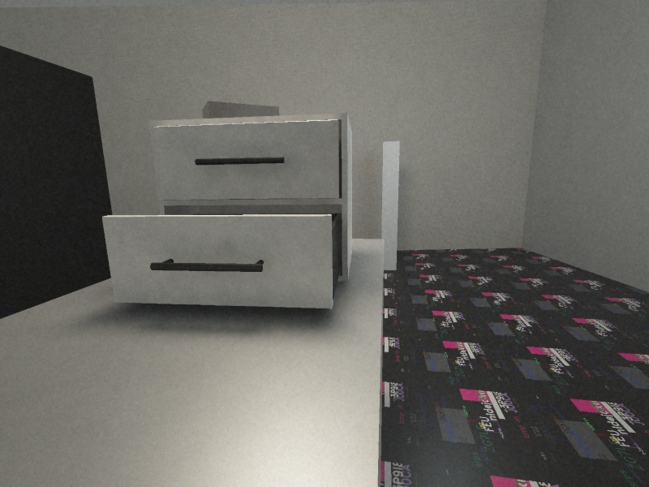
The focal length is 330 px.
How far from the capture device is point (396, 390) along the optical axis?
50.49 inches

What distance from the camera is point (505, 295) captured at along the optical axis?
2281 mm

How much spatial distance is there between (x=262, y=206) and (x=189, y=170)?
0.946 ft

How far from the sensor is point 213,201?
63.8 cm

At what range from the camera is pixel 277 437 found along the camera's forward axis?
25.6 cm

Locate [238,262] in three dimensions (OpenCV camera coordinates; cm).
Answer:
(-12.6, 2.8, 48.0)

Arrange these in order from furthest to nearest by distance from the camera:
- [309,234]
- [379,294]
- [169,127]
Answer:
[169,127] → [379,294] → [309,234]

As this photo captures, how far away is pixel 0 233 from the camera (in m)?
1.704

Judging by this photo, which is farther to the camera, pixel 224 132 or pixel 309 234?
pixel 224 132

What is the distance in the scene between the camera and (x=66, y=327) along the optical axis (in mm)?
458

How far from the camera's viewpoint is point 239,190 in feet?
2.020

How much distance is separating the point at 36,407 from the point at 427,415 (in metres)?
1.148

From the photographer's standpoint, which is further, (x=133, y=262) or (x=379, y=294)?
(x=379, y=294)

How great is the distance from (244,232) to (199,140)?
0.249 meters

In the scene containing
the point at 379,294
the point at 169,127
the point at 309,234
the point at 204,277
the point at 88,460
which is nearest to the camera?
the point at 88,460

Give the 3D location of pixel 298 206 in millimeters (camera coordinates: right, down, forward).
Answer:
(-71, -99, 881)

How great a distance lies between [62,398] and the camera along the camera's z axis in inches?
12.13

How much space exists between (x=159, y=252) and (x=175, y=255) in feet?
0.084

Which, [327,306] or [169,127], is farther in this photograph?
[169,127]

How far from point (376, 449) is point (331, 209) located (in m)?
0.674

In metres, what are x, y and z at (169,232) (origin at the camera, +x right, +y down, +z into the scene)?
(-0.227, -0.016, 0.482)

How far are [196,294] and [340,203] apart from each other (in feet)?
0.960

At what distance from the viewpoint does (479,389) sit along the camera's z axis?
50.52 inches
